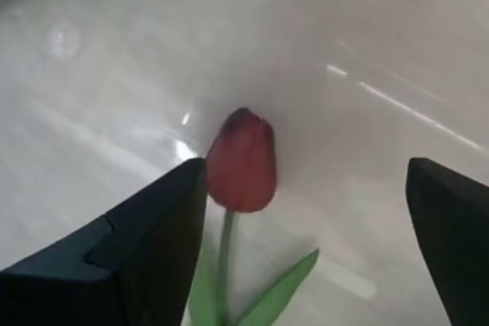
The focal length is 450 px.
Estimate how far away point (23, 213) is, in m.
0.23
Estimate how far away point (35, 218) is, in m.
0.23
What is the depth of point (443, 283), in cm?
9.3
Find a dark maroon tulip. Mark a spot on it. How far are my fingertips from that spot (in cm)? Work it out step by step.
Where the fingertips would meet: pixel (320, 182), depth ≈ 10.9 cm
Dark maroon tulip: pixel (241, 160), depth ≈ 19.7 cm
Ahead = object depth − fingertip depth = 19.7 − 10.9 = 8.8 cm
Right of the fingertips ≈ -2.7 cm
Down from the fingertips ≈ 0.6 cm
Straight-line distance = √(ahead² + right² + down²) = √(8.8² + (-2.7)² + 0.6²) = 9.2 cm
